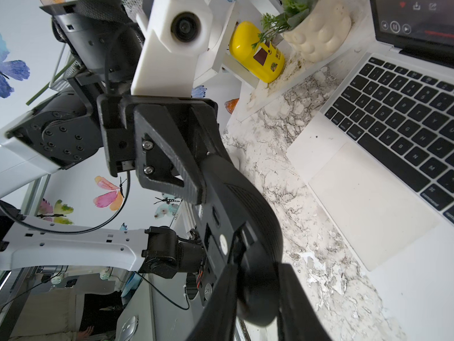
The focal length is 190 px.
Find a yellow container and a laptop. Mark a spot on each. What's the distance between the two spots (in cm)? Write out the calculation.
Yellow container: at (263, 59), depth ≈ 41.6 cm
Laptop: at (408, 154), depth ≈ 21.8 cm
Difference in the image plane ≈ 25.4 cm
Depth difference = 41.6 - 21.8 = 19.8 cm
Total distance = √(difference in the image plane² + depth difference²) = √(25.4² + 19.8²) = 32.2 cm
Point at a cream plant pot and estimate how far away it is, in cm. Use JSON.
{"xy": [318, 36], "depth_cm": 31.4}
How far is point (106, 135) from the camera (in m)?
0.139
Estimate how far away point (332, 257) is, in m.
0.255
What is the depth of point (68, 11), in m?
0.145
